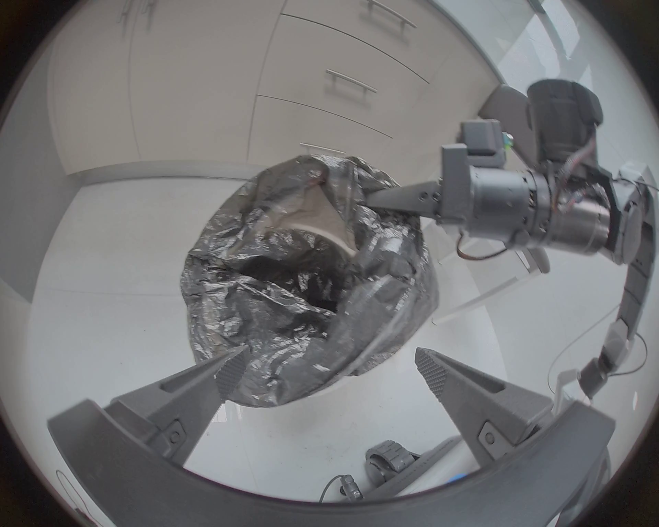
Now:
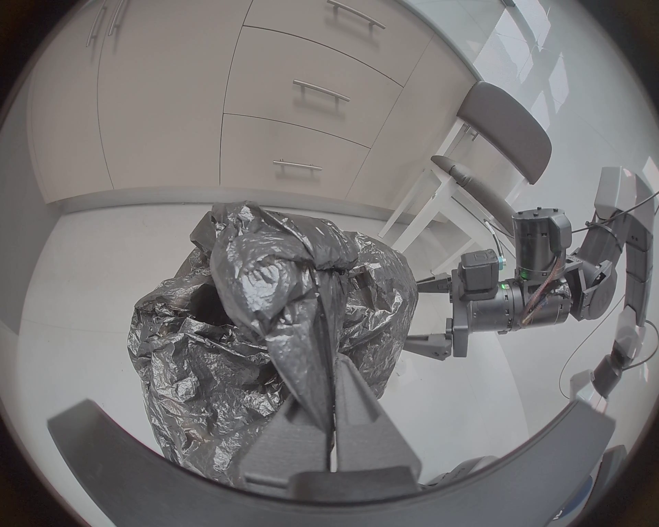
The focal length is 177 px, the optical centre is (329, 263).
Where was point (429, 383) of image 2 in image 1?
hidden
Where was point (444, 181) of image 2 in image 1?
hidden
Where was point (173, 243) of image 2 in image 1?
[197, 214]
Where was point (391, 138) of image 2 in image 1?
[412, 130]
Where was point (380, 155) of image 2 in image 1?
[401, 146]
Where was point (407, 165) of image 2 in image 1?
[426, 157]
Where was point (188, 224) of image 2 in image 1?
[215, 196]
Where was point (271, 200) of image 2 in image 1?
hidden
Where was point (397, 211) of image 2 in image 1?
hidden
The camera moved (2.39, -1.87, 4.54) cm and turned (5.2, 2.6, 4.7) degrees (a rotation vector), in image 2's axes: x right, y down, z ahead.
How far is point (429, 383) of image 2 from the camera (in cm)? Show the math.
In image 1: hidden, so can't triangulate
Estimated depth ~ 45.1 cm
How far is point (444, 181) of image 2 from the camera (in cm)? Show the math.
In image 1: hidden, so can't triangulate
Estimated depth ~ 29.5 cm
